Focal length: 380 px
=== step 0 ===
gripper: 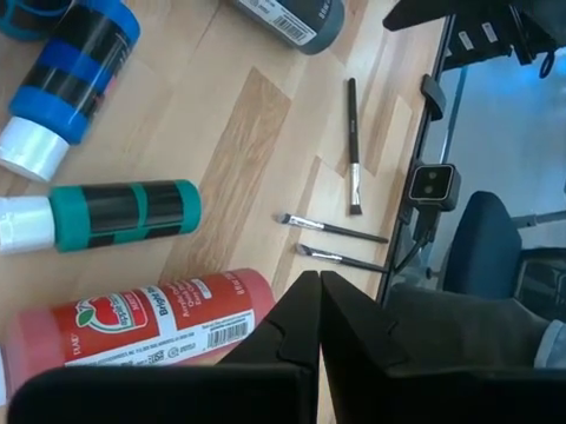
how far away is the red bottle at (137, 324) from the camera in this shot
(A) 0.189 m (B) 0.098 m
(A) 0.189 m
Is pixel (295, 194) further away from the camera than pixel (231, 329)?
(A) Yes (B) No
(A) Yes
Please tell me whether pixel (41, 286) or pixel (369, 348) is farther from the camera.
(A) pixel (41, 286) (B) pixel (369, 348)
(A) pixel (41, 286)
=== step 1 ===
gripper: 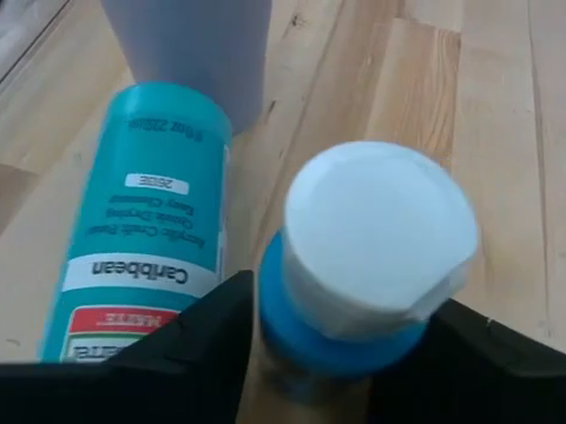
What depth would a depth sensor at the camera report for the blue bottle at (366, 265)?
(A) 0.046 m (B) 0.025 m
(A) 0.046 m
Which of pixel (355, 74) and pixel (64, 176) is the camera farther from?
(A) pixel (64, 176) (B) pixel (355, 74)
(B) pixel (355, 74)
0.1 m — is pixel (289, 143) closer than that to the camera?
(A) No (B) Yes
(A) No
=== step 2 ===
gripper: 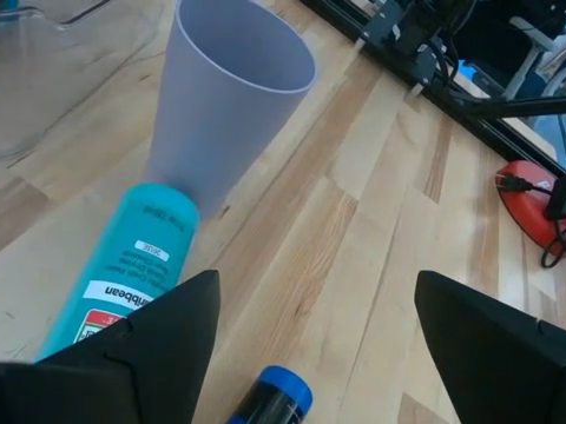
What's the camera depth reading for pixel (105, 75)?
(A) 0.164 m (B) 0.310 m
(B) 0.310 m
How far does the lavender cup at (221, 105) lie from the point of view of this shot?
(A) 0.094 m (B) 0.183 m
(B) 0.183 m
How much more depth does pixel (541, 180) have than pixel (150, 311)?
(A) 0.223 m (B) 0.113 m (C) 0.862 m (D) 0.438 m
(D) 0.438 m
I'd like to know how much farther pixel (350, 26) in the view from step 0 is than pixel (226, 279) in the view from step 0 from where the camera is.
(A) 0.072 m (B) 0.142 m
(B) 0.142 m
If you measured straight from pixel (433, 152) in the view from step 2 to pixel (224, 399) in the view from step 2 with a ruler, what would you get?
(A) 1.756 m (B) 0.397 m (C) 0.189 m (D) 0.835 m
(B) 0.397 m
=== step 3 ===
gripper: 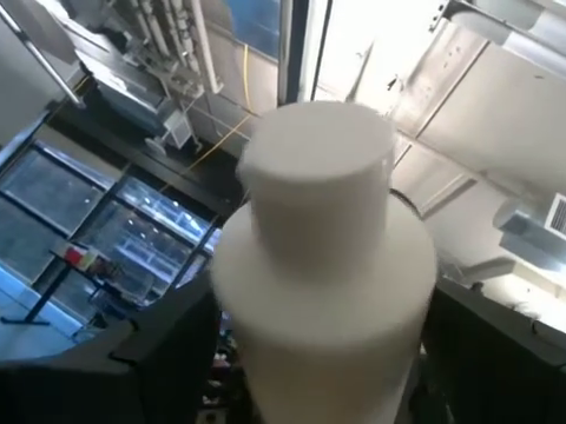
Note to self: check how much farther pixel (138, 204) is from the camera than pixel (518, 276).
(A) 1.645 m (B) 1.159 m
(B) 1.159 m
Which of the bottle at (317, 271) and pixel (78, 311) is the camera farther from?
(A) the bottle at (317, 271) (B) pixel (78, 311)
(B) pixel (78, 311)
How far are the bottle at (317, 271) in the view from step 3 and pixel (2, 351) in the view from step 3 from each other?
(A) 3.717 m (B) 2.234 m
(A) 3.717 m
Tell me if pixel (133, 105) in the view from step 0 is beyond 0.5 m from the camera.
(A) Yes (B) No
(B) No
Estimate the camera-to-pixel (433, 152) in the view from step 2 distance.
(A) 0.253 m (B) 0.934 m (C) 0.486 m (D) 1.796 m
(C) 0.486 m
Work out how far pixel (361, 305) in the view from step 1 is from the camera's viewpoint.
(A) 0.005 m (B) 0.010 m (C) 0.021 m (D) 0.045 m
(D) 0.045 m
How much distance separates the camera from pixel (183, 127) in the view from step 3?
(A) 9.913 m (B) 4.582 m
(B) 4.582 m
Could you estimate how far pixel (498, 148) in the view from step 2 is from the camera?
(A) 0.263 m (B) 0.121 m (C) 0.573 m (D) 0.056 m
(C) 0.573 m
